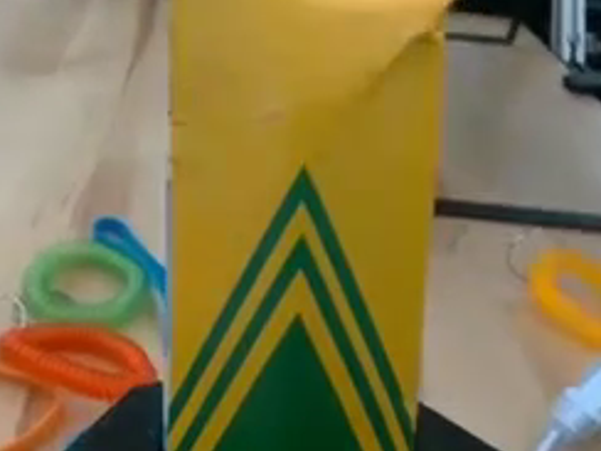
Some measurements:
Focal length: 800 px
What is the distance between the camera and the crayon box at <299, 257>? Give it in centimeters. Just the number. 7.3
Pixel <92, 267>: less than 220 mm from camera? Nope.
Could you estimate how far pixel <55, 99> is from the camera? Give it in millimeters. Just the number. 461
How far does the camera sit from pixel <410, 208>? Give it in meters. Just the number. 0.075
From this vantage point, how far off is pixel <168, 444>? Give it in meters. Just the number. 0.075
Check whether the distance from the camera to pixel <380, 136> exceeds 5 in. Nope.
